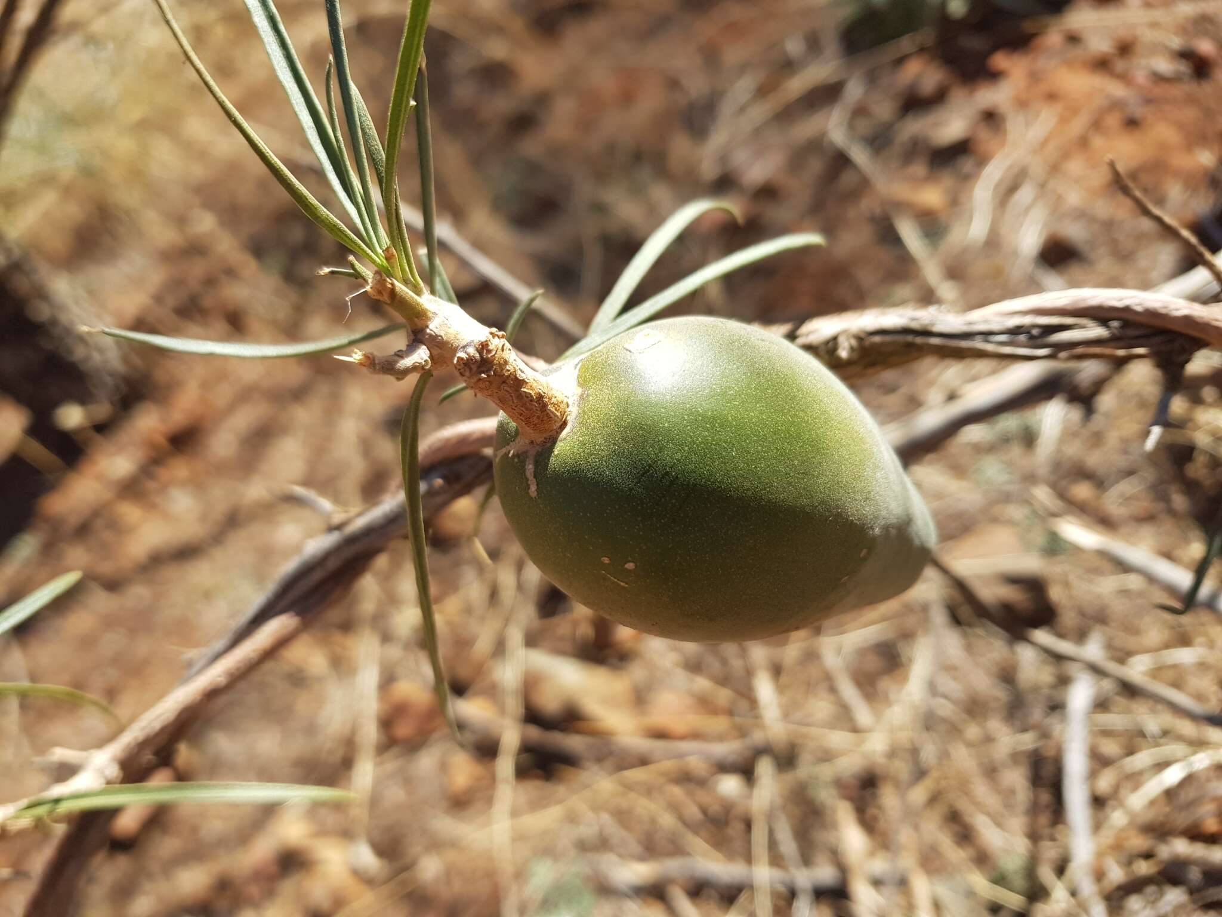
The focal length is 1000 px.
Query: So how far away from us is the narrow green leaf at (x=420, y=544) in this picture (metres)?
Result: The depth is 0.142 m.
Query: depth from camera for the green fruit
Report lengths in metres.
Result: Close to 0.133 m.
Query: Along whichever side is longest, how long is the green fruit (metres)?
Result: Looks like 0.061 m.
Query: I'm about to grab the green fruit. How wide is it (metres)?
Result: I'd estimate 0.044 m.
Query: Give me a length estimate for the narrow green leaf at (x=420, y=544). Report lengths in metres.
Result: 0.051 m or so.
